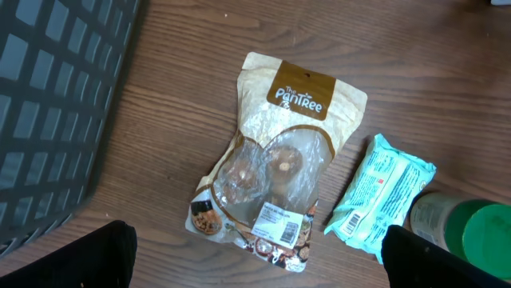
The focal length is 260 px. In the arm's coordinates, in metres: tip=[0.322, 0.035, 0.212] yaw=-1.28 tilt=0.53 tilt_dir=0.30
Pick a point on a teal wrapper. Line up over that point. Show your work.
Teal wrapper: pixel (383, 196)
Where the gripper would land: (256, 189)
Error right in the picture ≈ 0.141 m
Error up in the picture ≈ -0.007 m
Picture right, in the arm's axes = (cos(yaw), sin(yaw)) = (cos(-1.28), sin(-1.28)) = (0.287, -0.958)
Picture up, in the arm's axes = (-sin(yaw), cos(yaw)) = (0.958, 0.287)
Move = error right × picture right + error up × picture up = 0.141 × (0.287, -0.958) + (-0.007) × (0.958, 0.287) = (0.034, -0.137) m
Target = tip + move = (0.322, 0.035) + (0.034, -0.137) = (0.356, -0.102) m
Length of the move = √(0.034² + (-0.137)²) = 0.141 m
Already lined up (within 0.02 m)? 0.141 ≥ 0.02, so no
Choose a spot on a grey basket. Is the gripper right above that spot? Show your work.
Grey basket: pixel (56, 96)
Where the gripper would land: (256, 189)
Error right in the picture ≈ -0.154 m
Error up in the picture ≈ 0.076 m
Picture right, in the arm's axes = (cos(yaw), sin(yaw)) = (cos(-1.28), sin(-1.28)) = (0.287, -0.958)
Picture up, in the arm's axes = (-sin(yaw), cos(yaw)) = (0.958, 0.287)
Move = error right × picture right + error up × picture up = -0.154 × (0.287, -0.958) + 0.076 × (0.958, 0.287) = (0.029, 0.169) m
Target = tip + move = (0.322, 0.035) + (0.029, 0.169) = (0.351, 0.204) m
Length of the move = √(0.029² + 0.169²) = 0.171 m
Lined up (within 0.02 m)? 0.171 ≥ 0.02, so no
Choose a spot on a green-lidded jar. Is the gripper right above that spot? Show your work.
Green-lidded jar: pixel (471, 233)
Where the gripper would land: (256, 189)
Error right in the picture ≈ 0.189 m
Error up in the picture ≈ -0.031 m
Picture right, in the arm's axes = (cos(yaw), sin(yaw)) = (cos(-1.28), sin(-1.28)) = (0.287, -0.958)
Picture up, in the arm's axes = (-sin(yaw), cos(yaw)) = (0.958, 0.287)
Move = error right × picture right + error up × picture up = 0.189 × (0.287, -0.958) + (-0.031) × (0.958, 0.287) = (0.025, -0.190) m
Target = tip + move = (0.322, 0.035) + (0.025, -0.190) = (0.347, -0.155) m
Length of the move = √(0.025² + (-0.190)²) = 0.192 m
Lined up (within 0.02 m)? 0.192 ≥ 0.02, so no
